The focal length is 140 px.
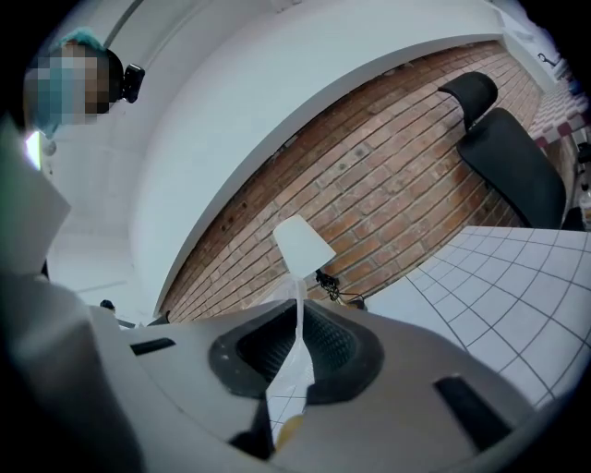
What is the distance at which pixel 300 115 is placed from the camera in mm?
434

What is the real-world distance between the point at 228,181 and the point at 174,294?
1.42 metres

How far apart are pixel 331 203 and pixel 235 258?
0.56 metres

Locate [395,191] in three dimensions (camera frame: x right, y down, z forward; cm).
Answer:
(34.4, -15.1, 43.4)

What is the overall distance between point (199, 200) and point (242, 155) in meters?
0.32

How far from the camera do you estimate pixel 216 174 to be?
1.777 ft

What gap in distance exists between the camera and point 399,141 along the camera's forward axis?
16.08 inches

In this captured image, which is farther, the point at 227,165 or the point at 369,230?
the point at 227,165

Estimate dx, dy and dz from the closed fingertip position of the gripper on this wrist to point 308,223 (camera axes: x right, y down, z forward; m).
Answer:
(0.045, -0.096, 0.450)

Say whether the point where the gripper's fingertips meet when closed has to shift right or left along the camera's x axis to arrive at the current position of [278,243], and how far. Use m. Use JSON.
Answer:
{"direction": "left", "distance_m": 0.061}

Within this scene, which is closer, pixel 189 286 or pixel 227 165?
pixel 227 165

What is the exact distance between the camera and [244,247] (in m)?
0.68

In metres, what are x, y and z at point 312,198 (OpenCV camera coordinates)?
(0.052, -0.142, 0.545)

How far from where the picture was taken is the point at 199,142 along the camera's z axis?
0.60 m

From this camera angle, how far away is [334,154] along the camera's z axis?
0.50 meters

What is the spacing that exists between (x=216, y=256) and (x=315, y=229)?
2.059 feet

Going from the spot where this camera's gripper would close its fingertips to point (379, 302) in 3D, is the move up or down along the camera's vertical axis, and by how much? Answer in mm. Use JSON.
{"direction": "down", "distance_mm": 168}

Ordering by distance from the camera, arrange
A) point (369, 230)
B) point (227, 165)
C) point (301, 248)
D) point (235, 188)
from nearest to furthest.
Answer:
point (301, 248) < point (369, 230) < point (227, 165) < point (235, 188)

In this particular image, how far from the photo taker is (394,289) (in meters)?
0.39

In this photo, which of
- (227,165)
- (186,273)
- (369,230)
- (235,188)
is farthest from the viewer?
(186,273)

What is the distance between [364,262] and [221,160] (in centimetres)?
72.9

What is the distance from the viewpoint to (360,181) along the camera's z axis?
476 mm

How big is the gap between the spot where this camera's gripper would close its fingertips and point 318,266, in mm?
279

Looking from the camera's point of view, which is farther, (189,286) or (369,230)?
(189,286)

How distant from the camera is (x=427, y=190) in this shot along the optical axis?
389 millimetres

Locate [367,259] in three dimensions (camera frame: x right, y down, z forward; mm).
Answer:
(248, 93, 482)

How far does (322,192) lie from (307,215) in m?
0.11
